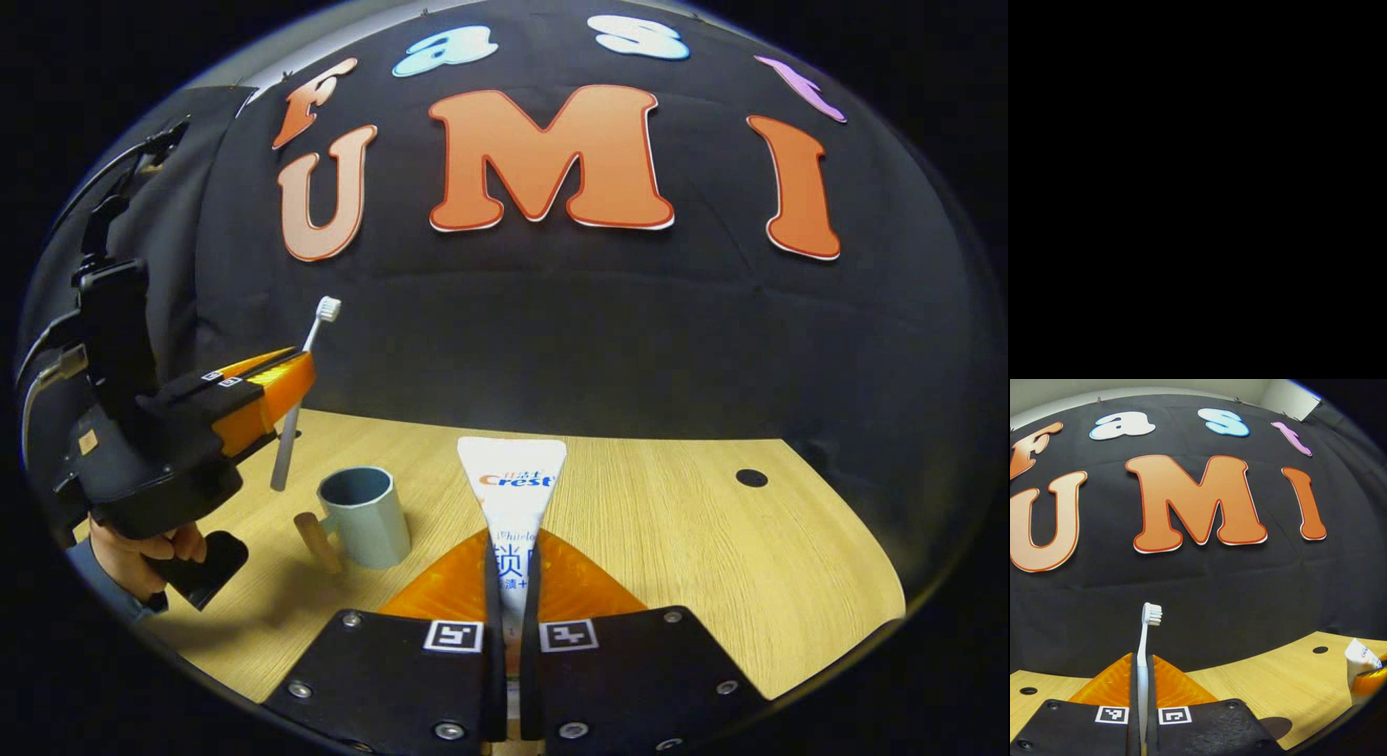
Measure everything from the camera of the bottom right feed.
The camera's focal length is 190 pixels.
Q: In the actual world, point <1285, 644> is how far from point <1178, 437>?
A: 88.9 centimetres
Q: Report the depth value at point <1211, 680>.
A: 43.3 centimetres
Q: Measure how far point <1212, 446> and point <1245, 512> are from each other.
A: 29.2 centimetres
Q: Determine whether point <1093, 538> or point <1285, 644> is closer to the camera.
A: point <1093, 538>
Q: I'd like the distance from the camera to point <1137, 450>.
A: 46.4 centimetres
